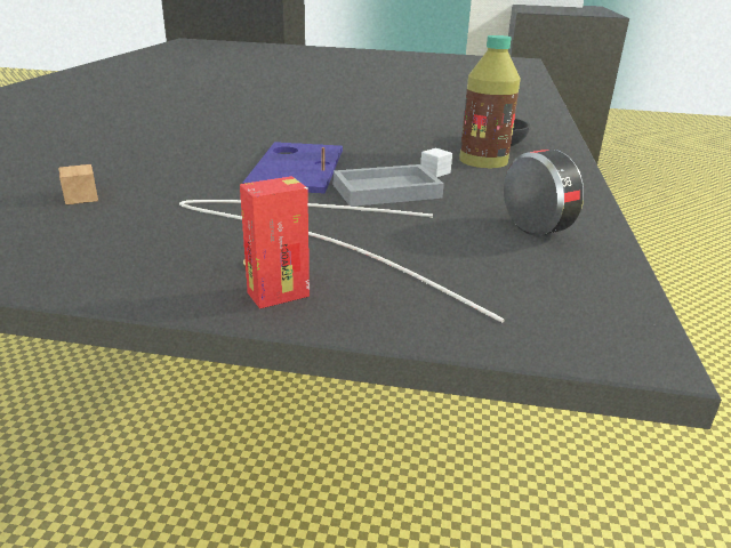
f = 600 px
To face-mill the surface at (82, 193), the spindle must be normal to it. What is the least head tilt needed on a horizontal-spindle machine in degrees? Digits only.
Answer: 0
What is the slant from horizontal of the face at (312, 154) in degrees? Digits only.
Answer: 0
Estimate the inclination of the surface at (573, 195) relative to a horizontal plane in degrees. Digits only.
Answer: 75
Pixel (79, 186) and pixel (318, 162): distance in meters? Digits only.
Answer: 0.291
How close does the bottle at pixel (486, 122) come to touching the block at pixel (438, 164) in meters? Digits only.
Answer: 0.049
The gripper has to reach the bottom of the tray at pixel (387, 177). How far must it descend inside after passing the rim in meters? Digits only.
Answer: 0.011
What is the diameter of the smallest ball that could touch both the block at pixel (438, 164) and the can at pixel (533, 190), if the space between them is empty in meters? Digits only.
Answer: 0.140
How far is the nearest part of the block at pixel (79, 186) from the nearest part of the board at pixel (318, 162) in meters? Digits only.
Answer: 0.161
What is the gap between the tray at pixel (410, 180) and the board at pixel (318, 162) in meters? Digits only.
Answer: 0.006
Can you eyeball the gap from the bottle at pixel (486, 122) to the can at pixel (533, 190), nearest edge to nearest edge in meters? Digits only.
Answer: 0.163
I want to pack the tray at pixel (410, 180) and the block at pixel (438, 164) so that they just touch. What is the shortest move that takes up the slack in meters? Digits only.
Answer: 0.017
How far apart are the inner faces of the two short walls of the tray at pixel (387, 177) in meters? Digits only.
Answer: 0.101
